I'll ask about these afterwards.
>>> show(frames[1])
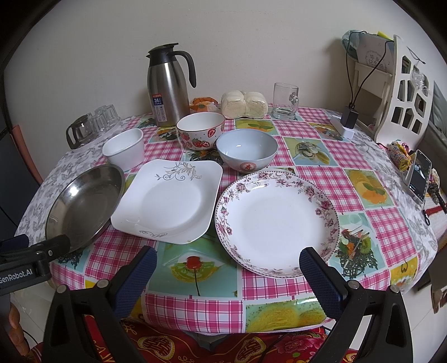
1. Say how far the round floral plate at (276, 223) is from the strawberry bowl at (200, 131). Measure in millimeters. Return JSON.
{"result_mm": 231}
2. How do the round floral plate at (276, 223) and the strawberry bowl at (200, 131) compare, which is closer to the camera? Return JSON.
{"result": "round floral plate"}
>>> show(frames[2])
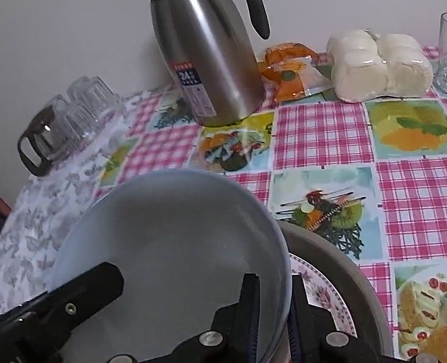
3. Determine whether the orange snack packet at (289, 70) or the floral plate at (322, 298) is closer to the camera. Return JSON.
{"result": "floral plate"}
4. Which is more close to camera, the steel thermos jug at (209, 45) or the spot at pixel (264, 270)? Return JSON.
{"result": "spot at pixel (264, 270)"}
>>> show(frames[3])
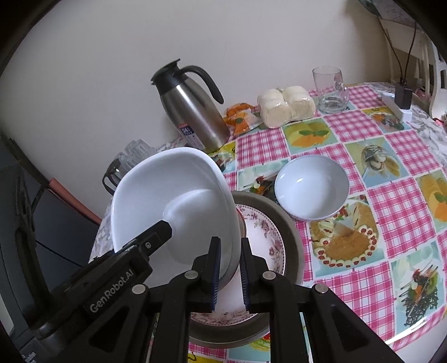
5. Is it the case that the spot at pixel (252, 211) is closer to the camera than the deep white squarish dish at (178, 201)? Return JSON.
{"result": false}
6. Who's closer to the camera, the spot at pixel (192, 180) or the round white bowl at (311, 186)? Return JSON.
{"result": "spot at pixel (192, 180)"}
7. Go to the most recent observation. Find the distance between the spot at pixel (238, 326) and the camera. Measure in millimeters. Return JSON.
{"result_mm": 157}
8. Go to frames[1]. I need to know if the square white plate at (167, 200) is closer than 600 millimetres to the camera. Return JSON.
{"result": true}
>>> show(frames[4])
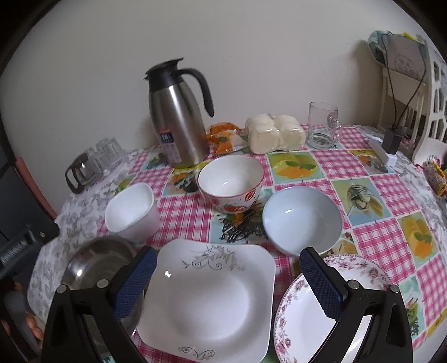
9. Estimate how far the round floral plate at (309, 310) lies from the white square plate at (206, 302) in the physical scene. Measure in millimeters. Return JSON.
{"result_mm": 137}
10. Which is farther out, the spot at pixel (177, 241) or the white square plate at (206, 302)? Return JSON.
{"result": "spot at pixel (177, 241)"}
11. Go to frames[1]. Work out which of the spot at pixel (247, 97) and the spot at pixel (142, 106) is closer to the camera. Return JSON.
{"result": "spot at pixel (247, 97)"}
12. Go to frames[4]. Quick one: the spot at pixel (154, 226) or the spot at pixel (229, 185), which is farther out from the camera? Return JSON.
{"result": "spot at pixel (229, 185)"}
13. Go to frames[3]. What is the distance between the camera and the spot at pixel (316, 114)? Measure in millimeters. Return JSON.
{"result_mm": 381}
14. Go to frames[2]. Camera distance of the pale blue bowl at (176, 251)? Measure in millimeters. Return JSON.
{"result_mm": 156}
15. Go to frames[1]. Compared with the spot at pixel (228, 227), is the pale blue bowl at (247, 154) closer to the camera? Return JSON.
{"result": false}
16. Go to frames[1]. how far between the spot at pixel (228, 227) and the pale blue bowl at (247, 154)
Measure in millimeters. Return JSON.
{"result_mm": 173}
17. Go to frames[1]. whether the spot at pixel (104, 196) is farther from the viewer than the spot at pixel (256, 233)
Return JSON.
{"result": true}
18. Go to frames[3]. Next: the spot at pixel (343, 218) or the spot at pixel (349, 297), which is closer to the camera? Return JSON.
{"result": "spot at pixel (349, 297)"}
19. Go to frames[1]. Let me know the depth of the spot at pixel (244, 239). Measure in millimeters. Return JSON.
{"result_mm": 228}
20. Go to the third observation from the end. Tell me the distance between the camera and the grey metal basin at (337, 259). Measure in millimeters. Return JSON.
{"result_mm": 195}
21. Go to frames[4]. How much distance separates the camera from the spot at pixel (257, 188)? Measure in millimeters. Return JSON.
{"result_mm": 259}
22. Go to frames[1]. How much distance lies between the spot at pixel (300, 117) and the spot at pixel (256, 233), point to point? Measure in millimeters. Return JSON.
{"result_mm": 488}
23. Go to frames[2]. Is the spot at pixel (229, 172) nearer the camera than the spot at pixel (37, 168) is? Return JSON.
{"result": true}
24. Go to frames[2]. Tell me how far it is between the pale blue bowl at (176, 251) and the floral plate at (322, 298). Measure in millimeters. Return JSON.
{"result_mm": 115}
